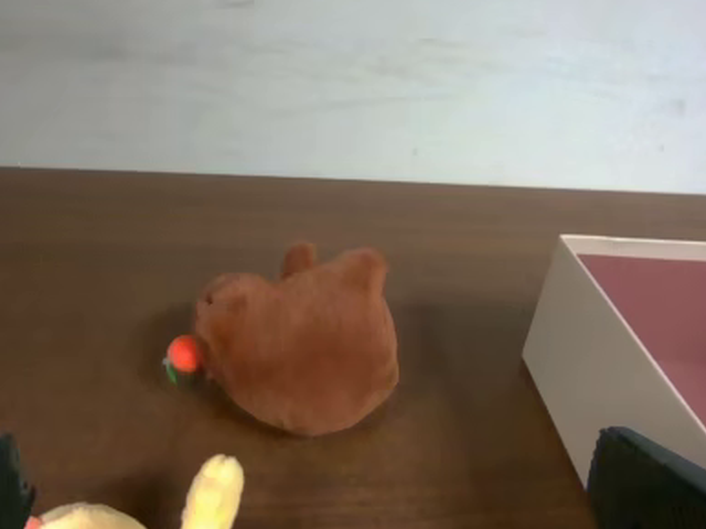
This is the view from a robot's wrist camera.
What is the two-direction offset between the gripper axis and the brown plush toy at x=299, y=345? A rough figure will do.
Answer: left 1 cm / down 10 cm
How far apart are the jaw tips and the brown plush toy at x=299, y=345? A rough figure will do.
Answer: 20 cm
